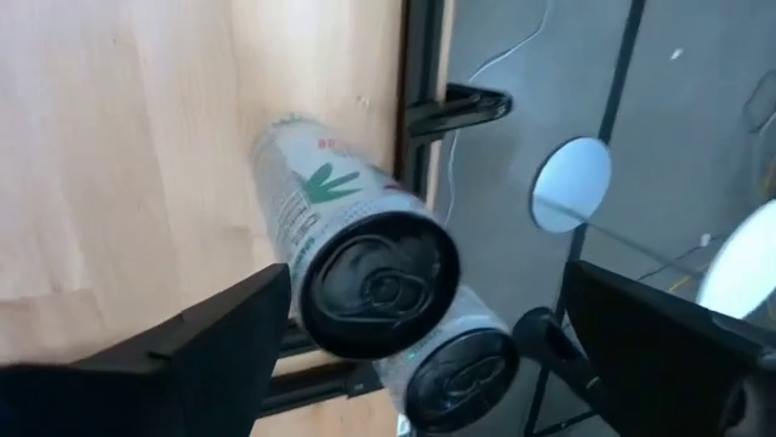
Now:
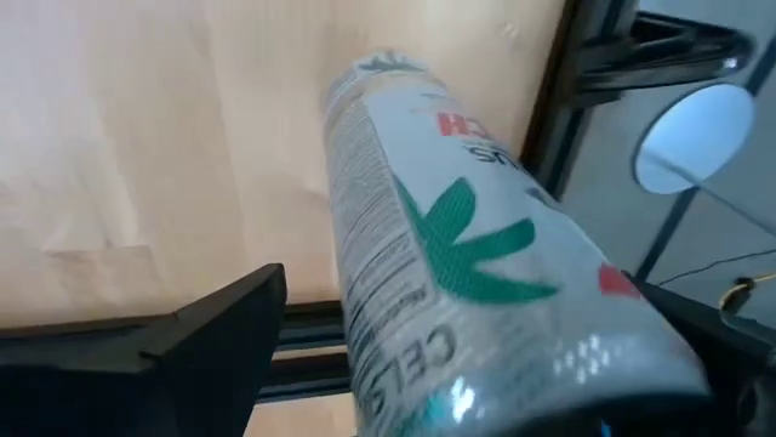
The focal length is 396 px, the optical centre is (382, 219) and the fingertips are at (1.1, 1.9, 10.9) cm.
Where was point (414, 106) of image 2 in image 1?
[304, 137]
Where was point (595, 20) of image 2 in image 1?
[415, 90]
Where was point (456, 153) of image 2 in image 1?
[326, 155]
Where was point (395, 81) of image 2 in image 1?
[294, 128]
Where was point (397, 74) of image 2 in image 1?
[295, 125]
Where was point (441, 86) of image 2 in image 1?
[323, 127]
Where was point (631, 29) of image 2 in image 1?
[445, 95]
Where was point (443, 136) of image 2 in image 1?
[320, 149]
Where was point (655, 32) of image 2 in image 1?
[456, 95]
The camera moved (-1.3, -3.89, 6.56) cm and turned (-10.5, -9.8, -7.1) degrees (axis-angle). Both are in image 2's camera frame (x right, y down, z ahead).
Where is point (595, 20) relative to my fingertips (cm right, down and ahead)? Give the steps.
Same point in image 1: (415, 90)
Lens distortion: small
Without the rotation = (415, 90) rotated by (10.5, 9.8, 7.1) degrees = (513, 8)
Shift in x = 513 − 595 = -82 px
Pixels from centre = 513 − 382 = 131 px
Depth = (focal length × move right − pixels from centre × move ahead) ÷ shift = (396 × (-1.3) − 131 × 6.56) ÷ (-82) = (-514.8 − 859.36) ÷ (-82) = -1374.16 ÷ (-82) = 16.8 cm
Right of the camera ≈ 9.3 cm
Down from the camera ≈ -8.6 cm
From the fingertips = (right, down, depth) − fingertips = (9.3, -8.6, 16.8) − (1.1, 1.9, 10.9) = (8.2, -10.5, 5.9) cm
Between the fingers? no
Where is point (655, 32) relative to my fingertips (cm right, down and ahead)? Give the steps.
Same point in image 1: (456, 95)
Lens distortion: small
Without the rotation = (456, 95) rotated by (10.5, 9.8, 7.1) degrees = (560, 16)
Shift in x = 560 − 655 = -95 px
Pixels from centre = 560 − 382 = 178 px
Depth = (focal length × move right − pixels from centre × move ahead) ÷ shift = (396 × (-1.3) − 178 × 6.56) ÷ (-95) = (-514.8 − 1167.68) ÷ (-95) = -1682.48 ÷ (-95) = 17.7 cm
Right of the camera ≈ 12.4 cm
Down from the camera ≈ -8.5 cm
From the fingertips = (right, down, depth) − fingertips = (12.4, -8.5, 17.7) − (1.1, 1.9, 10.9) = (11.3, -10.4, 6.8) cm
Between the fingers? no
